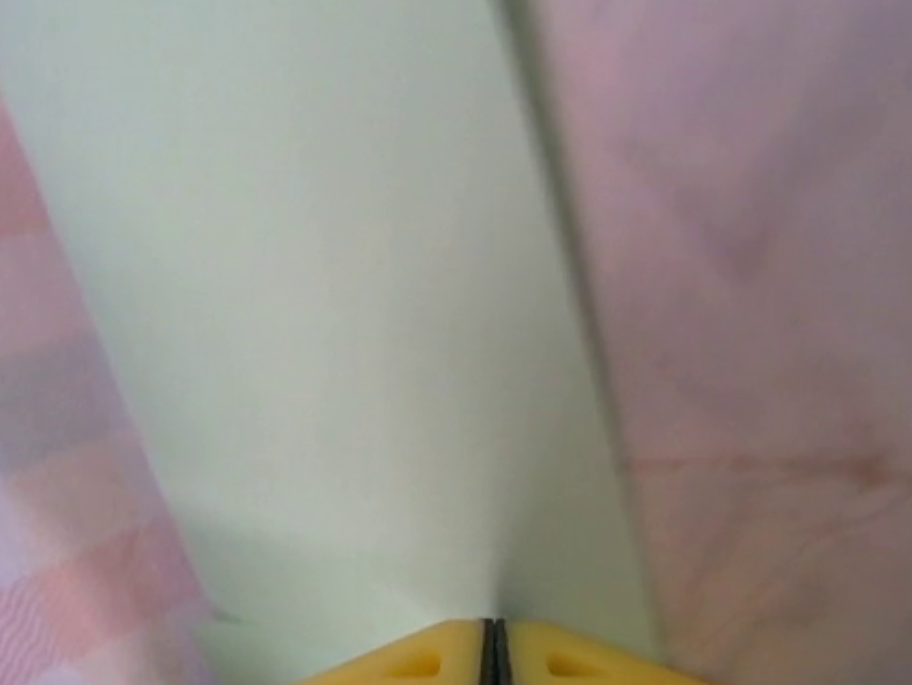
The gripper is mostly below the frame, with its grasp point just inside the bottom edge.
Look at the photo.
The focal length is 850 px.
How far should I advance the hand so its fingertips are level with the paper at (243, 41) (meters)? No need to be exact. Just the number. 0.03
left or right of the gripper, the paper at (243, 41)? left
